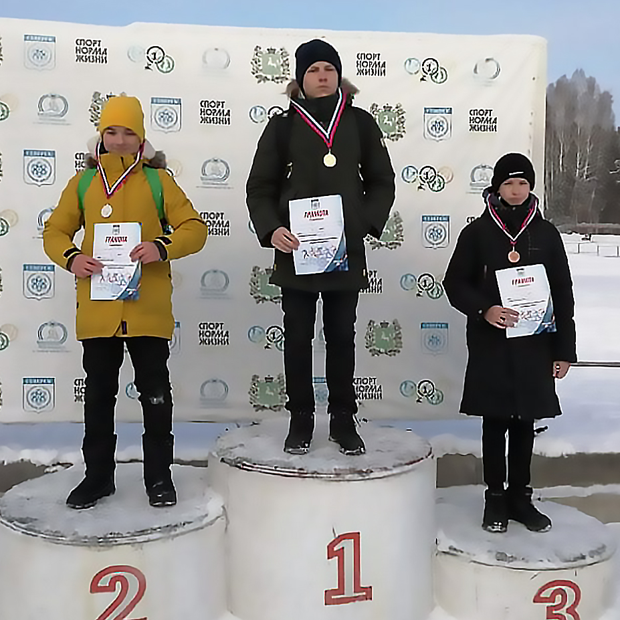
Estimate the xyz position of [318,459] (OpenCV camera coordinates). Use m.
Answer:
(0.03, 0.55, 2.74)

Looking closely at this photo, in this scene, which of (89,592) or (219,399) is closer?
(89,592)

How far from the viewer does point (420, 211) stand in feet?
13.2

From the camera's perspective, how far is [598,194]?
96.5ft

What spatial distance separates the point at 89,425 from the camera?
2777mm

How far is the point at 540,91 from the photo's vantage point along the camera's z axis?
158 inches

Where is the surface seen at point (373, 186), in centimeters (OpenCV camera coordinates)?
(24, -46, 280)

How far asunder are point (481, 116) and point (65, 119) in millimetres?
2152

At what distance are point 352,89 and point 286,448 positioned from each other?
4.47 ft

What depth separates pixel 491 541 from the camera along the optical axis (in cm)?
287

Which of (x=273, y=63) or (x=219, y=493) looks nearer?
(x=219, y=493)

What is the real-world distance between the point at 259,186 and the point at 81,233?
1.42 m

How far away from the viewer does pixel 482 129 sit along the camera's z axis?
4007 mm

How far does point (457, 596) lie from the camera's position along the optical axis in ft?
9.14

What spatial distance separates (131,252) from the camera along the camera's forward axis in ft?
8.55

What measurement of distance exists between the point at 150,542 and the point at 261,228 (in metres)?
1.15

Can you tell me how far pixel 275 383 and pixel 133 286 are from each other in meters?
1.54

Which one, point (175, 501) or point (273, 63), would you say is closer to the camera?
point (175, 501)

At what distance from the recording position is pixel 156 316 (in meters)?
2.68

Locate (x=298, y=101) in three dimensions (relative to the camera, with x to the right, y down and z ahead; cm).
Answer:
(-4, -77, 279)

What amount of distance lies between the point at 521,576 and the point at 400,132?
7.57 feet
